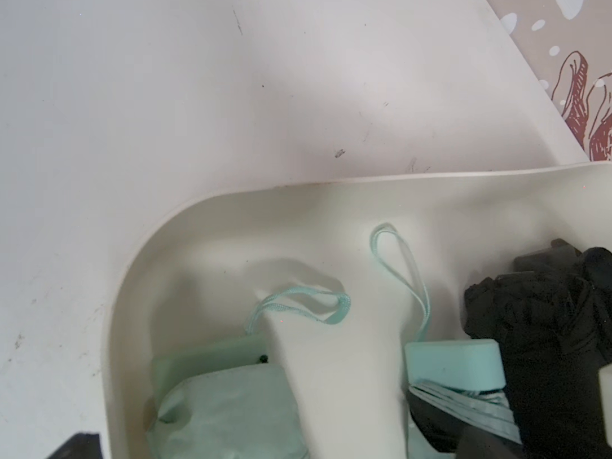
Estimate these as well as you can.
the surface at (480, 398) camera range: 21.1 cm
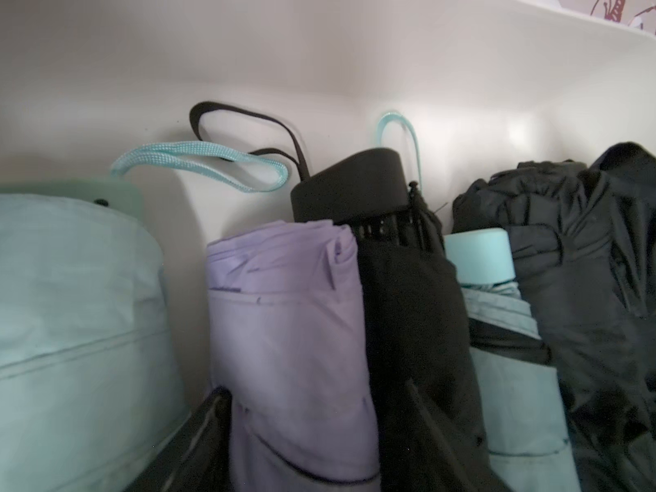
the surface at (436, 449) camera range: 6.9 cm
